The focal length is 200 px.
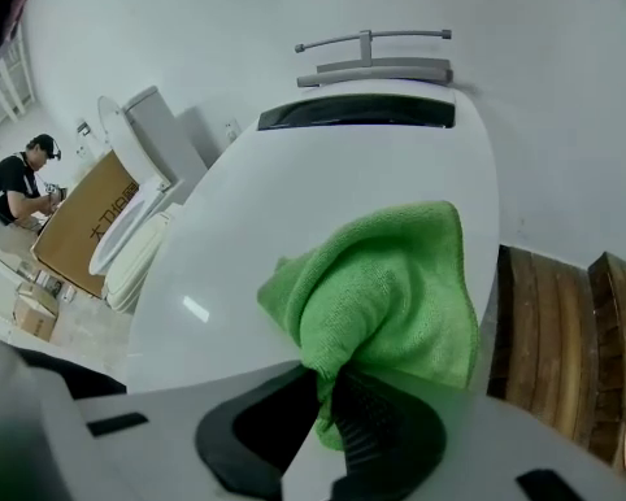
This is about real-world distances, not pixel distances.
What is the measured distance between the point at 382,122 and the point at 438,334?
23.5 centimetres

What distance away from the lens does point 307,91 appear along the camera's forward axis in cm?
32.9

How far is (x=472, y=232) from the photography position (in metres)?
0.12

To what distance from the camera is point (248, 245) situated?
0.612 ft

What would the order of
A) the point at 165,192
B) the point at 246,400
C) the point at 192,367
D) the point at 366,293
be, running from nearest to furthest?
the point at 246,400
the point at 366,293
the point at 192,367
the point at 165,192

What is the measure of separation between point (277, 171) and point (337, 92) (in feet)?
0.53

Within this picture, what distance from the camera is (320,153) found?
21.8 cm

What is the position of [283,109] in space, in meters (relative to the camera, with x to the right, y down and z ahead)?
(-0.050, -0.228, 0.286)

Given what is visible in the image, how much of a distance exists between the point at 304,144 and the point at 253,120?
0.47 meters

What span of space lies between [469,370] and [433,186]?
5.60 inches

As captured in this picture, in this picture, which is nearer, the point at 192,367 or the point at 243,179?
the point at 192,367

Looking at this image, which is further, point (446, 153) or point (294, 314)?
point (446, 153)

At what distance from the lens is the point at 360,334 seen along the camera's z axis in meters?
0.10

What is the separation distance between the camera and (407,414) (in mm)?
45

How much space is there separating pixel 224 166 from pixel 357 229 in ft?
0.92

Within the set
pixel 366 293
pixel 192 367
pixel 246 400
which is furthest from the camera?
pixel 192 367

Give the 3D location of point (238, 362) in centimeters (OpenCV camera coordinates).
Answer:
(-6.0, 8.7, 13.5)

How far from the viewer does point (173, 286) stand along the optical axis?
0.663 ft

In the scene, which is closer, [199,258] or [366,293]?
[366,293]

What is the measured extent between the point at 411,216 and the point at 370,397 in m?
0.09

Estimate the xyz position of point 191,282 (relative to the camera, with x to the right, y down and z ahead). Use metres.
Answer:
(-0.131, 0.032, 0.193)

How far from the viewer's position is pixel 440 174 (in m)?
0.15

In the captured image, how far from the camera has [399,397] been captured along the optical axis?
55 millimetres
